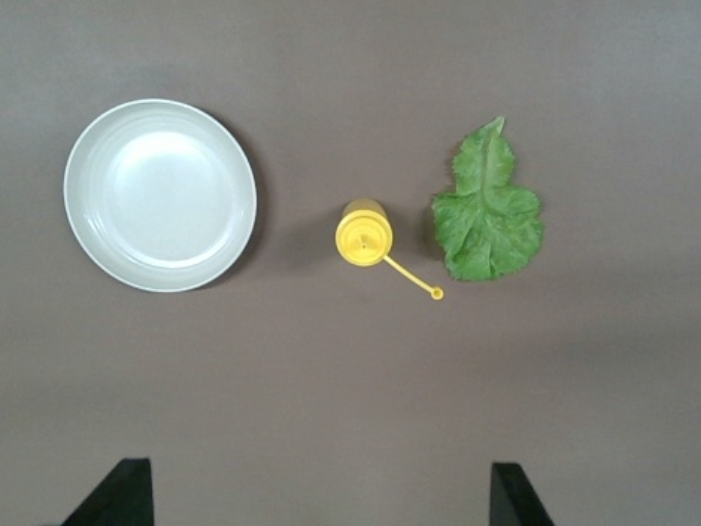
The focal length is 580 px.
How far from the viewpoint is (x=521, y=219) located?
1.981 ft

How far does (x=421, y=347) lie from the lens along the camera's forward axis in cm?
64.9

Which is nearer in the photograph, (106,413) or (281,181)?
(281,181)

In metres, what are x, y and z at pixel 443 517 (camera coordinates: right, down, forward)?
(0.113, 0.309, 0.691)

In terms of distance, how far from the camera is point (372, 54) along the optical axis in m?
0.586

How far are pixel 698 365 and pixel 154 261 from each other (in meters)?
0.621

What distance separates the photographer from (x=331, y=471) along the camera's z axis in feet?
2.238

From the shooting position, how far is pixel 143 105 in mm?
579

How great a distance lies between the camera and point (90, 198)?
60.8cm

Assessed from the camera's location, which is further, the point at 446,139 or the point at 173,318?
the point at 173,318

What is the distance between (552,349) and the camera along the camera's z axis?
646mm

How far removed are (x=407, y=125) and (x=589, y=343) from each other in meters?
0.317

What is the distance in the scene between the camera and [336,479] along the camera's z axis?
68.4cm

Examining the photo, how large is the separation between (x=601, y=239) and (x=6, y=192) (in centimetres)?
64.4

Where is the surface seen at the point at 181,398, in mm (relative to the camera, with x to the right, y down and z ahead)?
(-195, 156, 667)

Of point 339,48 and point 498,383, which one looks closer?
point 339,48

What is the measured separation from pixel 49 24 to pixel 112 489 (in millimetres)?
598

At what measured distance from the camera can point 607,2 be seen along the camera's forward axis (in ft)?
1.872

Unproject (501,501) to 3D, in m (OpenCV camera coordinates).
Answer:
(0.035, 0.056, 0.133)

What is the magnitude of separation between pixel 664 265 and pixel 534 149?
0.196 m

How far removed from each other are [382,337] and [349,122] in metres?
0.237
